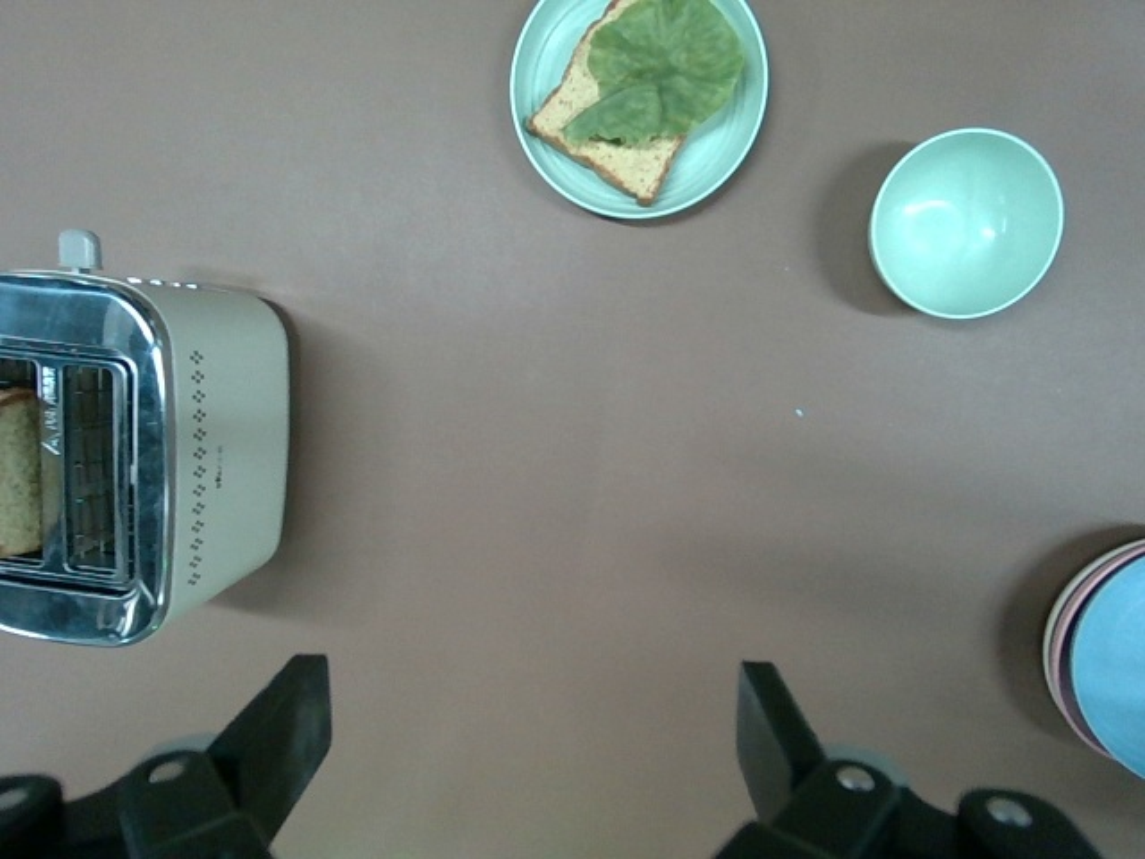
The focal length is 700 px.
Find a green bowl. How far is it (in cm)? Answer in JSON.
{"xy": [968, 215], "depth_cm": 53.3}
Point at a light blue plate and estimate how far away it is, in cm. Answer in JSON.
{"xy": [718, 147], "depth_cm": 54.4}
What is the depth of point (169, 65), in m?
0.579
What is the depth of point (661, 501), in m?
0.601
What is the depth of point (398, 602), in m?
0.634
